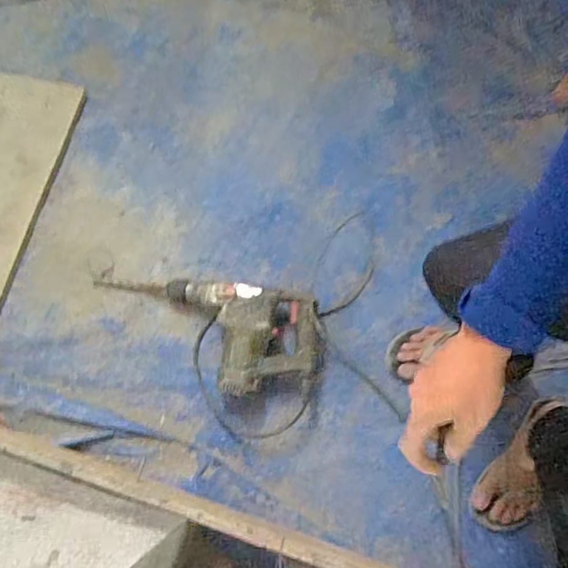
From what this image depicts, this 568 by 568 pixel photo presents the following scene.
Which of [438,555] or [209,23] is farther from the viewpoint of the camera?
[209,23]

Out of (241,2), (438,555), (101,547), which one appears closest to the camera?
(101,547)

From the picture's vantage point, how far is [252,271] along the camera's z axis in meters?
1.026

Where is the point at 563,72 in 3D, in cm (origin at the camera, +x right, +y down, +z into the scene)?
(69.1, -52.3, 118.9)

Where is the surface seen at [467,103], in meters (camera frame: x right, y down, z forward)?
(0.465, -0.457, 1.219)

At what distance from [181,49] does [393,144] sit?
0.576 metres

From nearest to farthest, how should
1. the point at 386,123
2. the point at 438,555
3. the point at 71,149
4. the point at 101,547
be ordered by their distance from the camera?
1. the point at 101,547
2. the point at 438,555
3. the point at 71,149
4. the point at 386,123

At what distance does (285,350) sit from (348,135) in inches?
23.34

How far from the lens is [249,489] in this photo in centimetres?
89.4

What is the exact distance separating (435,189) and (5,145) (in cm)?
101.6

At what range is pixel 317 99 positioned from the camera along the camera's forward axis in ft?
4.051

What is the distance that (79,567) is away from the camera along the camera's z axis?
0.420m

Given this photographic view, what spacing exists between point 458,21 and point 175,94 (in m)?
0.764

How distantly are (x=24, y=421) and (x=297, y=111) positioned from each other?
927 millimetres

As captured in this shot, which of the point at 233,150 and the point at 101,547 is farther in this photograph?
the point at 233,150

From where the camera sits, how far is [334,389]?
95.6 cm

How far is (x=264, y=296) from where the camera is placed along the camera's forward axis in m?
0.949

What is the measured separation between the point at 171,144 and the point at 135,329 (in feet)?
1.486

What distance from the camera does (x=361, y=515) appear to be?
895mm

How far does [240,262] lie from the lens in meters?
1.036

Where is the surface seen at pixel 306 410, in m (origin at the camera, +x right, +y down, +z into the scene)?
(0.044, 0.246, 0.934)

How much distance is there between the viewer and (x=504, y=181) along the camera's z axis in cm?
116.9
